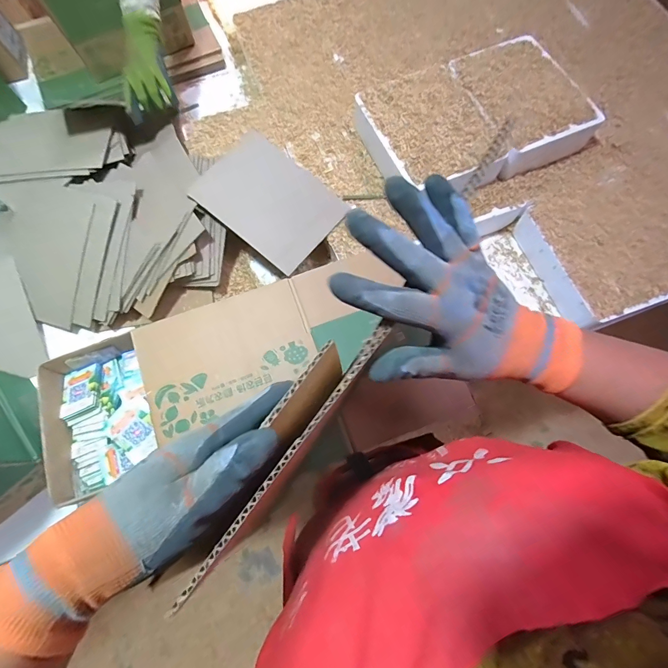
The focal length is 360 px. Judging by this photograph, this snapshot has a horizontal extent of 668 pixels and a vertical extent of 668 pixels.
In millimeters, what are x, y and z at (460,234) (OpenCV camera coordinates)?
(89, -70, 255)

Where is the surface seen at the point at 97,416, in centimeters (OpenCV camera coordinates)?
(-38.0, 13.3, 58.2)

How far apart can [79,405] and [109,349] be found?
0.098 metres

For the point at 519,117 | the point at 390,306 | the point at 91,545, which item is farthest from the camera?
the point at 519,117

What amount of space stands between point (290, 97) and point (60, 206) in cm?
49.8

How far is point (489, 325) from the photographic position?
251 mm

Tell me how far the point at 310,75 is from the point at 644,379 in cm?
83.5

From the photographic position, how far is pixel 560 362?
26.8 centimetres

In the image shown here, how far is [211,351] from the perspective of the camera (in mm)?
525

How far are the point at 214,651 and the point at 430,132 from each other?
4.872ft

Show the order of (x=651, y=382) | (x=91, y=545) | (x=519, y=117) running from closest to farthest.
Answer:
(x=91, y=545), (x=651, y=382), (x=519, y=117)

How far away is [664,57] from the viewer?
0.769 metres

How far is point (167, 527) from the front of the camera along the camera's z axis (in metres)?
0.187

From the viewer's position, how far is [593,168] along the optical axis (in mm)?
701

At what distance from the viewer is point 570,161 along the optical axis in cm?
70.4

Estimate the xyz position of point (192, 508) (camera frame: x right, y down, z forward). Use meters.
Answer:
(-0.076, 0.094, 0.195)

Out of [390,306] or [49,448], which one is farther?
[49,448]

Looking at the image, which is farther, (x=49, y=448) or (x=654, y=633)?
(x=49, y=448)

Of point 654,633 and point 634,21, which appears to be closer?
point 654,633

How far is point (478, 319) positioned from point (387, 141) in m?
0.505

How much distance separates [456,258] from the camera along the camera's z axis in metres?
0.251

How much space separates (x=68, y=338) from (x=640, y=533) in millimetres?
814

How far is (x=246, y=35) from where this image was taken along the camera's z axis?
0.810 metres
